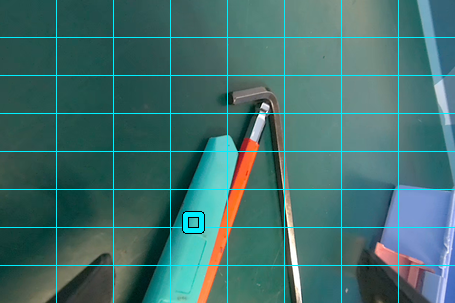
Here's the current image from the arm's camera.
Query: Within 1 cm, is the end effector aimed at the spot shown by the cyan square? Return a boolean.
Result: false
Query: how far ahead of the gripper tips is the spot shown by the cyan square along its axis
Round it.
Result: ~3 cm
